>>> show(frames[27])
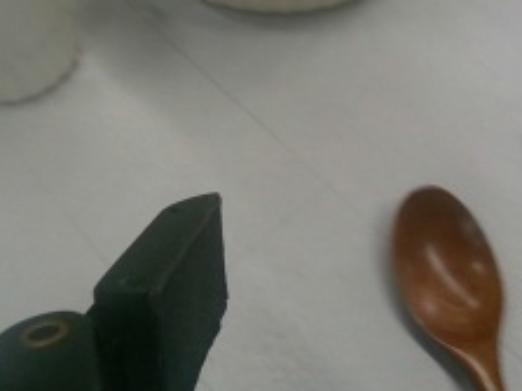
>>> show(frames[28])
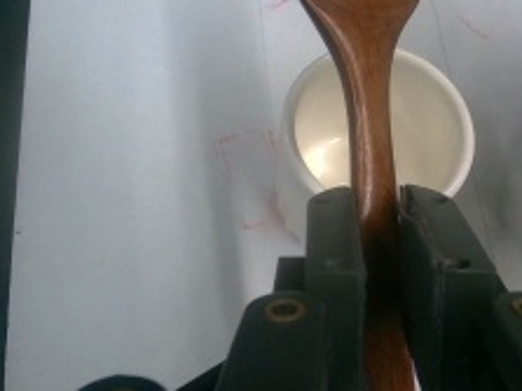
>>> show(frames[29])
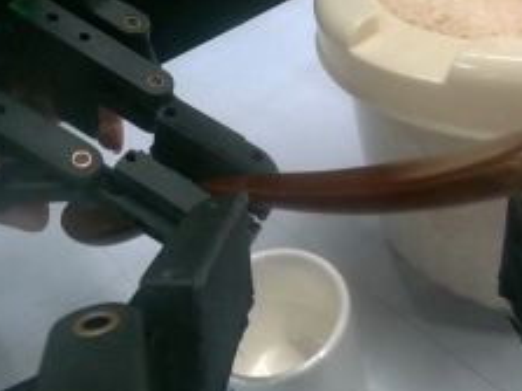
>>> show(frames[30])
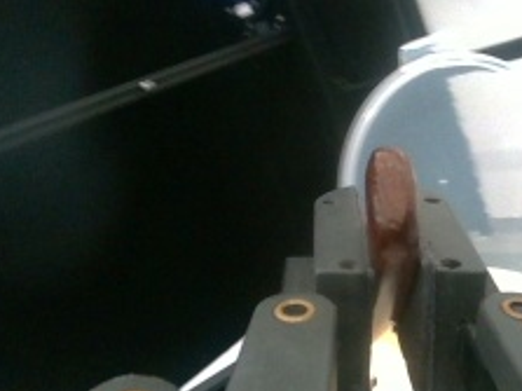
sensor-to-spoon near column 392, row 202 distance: 8.6 centimetres.
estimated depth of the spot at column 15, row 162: 113.8 centimetres.
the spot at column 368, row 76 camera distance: 153.7 centimetres.
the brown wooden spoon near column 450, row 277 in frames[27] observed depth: 18.8 centimetres.
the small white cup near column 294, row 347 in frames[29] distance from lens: 24.8 centimetres.
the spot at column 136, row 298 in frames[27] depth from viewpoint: 7.0 centimetres.
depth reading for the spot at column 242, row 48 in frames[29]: 54.1 centimetres.
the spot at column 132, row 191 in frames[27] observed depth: 23.5 centimetres.
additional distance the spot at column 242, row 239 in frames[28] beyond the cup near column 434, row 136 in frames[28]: 4.7 centimetres.
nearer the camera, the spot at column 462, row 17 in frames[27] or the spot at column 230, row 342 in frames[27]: The spot at column 230, row 342 in frames[27].
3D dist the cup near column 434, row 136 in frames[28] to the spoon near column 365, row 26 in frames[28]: 8.4 centimetres.
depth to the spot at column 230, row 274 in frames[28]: 21.4 centimetres.
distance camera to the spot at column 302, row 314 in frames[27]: 20.2 centimetres.
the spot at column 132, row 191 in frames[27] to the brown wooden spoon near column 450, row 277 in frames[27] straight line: 14.1 centimetres.
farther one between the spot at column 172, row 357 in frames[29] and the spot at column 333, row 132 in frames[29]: The spot at column 333, row 132 in frames[29].
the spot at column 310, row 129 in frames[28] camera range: 17.0 centimetres.
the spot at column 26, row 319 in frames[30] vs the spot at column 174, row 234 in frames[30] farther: The spot at column 174, row 234 in frames[30].
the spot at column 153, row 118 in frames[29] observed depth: 15.6 centimetres.
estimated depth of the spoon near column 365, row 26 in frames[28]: 10.0 centimetres.
